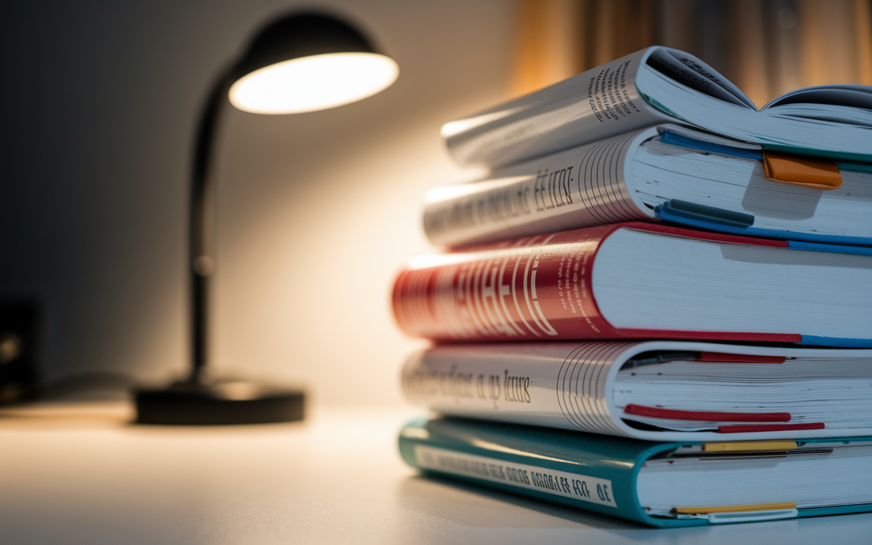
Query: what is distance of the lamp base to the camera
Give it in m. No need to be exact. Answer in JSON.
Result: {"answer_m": 0.97}
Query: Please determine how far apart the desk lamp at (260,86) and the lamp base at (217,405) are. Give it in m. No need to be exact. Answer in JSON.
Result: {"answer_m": 0.28}
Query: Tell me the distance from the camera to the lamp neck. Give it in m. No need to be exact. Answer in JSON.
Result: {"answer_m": 1.02}
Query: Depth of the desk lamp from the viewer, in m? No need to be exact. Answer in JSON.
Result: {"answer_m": 0.97}
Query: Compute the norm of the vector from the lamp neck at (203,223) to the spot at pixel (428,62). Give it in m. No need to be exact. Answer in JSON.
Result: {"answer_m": 0.28}
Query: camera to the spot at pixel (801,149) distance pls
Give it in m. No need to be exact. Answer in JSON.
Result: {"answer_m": 0.62}
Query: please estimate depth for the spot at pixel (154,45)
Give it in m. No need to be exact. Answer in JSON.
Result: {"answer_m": 1.20}
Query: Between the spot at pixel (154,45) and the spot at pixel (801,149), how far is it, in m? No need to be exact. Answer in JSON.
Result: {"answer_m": 0.80}
